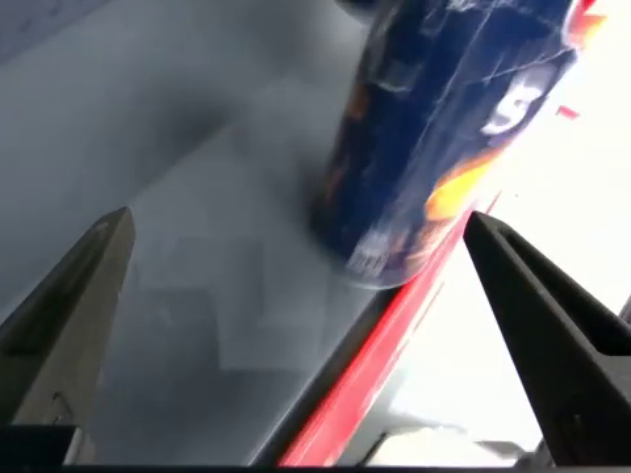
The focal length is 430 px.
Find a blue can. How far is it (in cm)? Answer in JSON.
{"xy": [468, 59], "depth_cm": 11.5}
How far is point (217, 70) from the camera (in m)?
0.300
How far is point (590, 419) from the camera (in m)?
0.077
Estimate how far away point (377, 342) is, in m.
0.211
